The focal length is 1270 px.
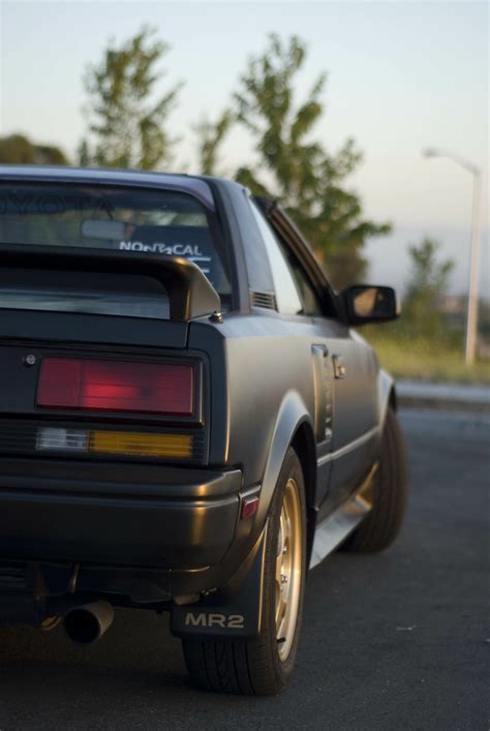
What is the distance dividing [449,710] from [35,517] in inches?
60.3

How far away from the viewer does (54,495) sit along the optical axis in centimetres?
325

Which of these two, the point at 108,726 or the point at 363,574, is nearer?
the point at 108,726

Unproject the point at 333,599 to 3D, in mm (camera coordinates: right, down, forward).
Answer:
(394, 1040, 5668)

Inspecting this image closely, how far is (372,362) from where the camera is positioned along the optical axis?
6398 mm

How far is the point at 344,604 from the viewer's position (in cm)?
557

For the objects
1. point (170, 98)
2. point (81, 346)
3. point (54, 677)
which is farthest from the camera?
point (170, 98)

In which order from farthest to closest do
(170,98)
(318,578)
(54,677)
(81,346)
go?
(170,98) > (318,578) > (54,677) > (81,346)

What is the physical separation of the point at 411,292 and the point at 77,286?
60.7 m

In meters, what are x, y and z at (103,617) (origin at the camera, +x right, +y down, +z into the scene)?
(-0.39, 0.70, 3.53)

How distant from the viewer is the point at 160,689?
4.03 m

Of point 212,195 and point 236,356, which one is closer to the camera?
point 236,356

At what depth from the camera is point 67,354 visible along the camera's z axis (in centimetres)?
332

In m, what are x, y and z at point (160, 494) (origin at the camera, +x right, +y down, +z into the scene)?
(-0.22, 0.33, 3.25)

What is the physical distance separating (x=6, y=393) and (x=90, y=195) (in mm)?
1578

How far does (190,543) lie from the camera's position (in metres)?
3.30

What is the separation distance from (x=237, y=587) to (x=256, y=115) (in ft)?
73.5

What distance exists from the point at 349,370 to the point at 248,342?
1.98 m

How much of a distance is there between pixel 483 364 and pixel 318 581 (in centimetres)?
2314

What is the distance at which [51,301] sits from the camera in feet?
11.9

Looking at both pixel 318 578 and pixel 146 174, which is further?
pixel 318 578

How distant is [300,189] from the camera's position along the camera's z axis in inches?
990

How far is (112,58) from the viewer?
24.1 metres
